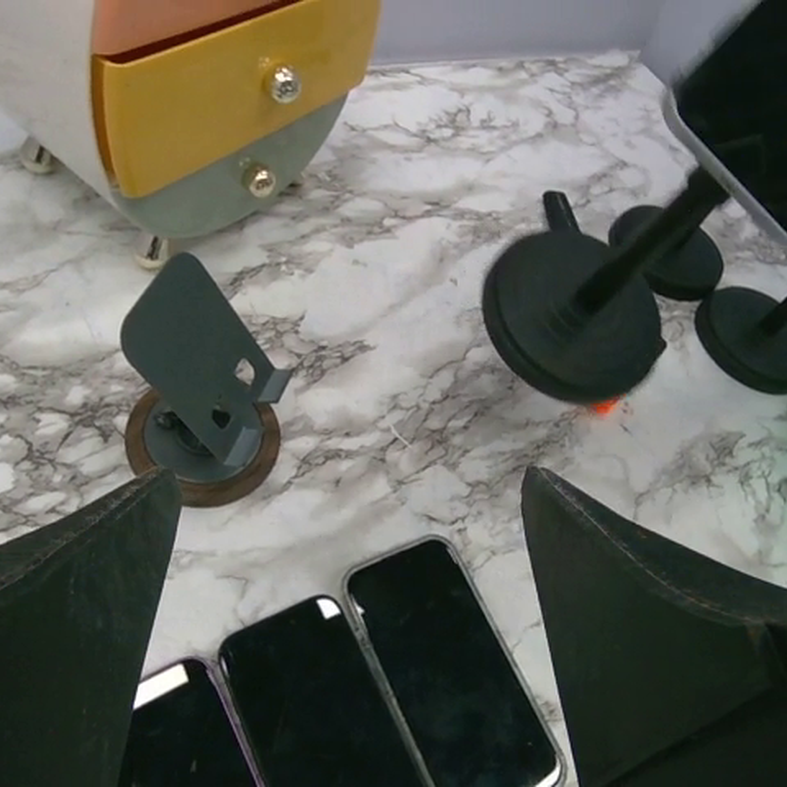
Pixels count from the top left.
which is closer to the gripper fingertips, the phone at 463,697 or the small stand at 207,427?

The small stand.

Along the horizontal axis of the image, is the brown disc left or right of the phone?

Left.

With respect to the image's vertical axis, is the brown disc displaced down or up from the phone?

Up.

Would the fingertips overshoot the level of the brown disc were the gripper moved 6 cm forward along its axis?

No.

